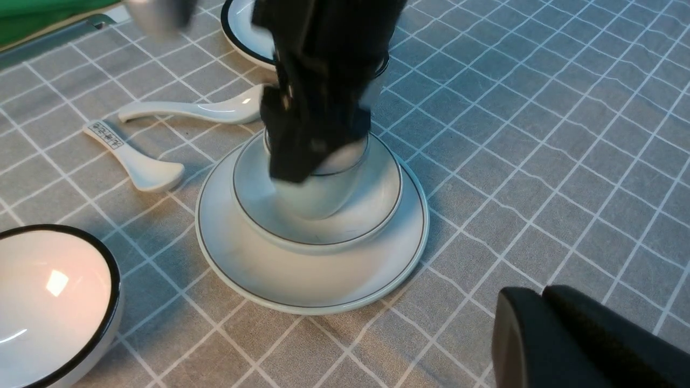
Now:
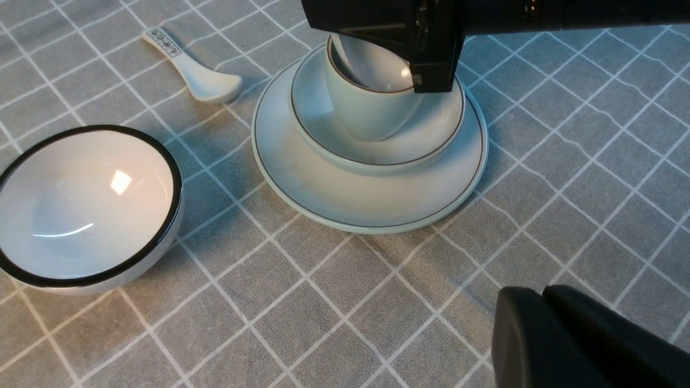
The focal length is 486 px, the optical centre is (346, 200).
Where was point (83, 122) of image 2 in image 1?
[20, 220]
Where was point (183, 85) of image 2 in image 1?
[125, 176]
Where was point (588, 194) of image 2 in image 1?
[529, 257]
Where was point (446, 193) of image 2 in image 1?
[393, 266]
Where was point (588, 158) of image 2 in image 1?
[526, 221]
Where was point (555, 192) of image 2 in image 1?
[497, 256]
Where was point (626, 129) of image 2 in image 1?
[558, 191]
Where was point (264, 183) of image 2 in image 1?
[209, 270]
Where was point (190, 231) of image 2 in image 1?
[132, 328]
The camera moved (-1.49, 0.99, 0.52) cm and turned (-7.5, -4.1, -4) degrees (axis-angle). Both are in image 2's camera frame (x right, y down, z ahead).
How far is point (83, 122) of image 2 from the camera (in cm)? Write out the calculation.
In image 1: (20, 220)
Lens distortion: small
Without the rotation = (20, 220) rotated by (7.5, 4.1, 4) degrees = (68, 136)
Parallax in x = 68 - 83 = -15 px
Pixels from centre = 68 - 346 = -278 px
Depth = (focal length × move right - pixels from centre × move ahead) / parallax = (486 × (-1.49) - (-278) × 0.52) / (-15) = (-724.14 - (-144.56)) / (-15) = -579.58 / (-15) = 38.6 cm
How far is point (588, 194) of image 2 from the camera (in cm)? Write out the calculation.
In image 1: (529, 257)
Lens distortion: small
Without the rotation = (529, 257) rotated by (7.5, 4.1, 4) degrees = (566, 208)
Parallax in x = 566 - 588 = -22 px
Pixels from centre = 566 - 346 = 220 px
Depth = (focal length × move right - pixels from centre × move ahead) / parallax = (486 × (-1.49) - 220 × 0.52) / (-22) = (-724.14 - 114.4) / (-22) = -838.54 / (-22) = 38.1 cm
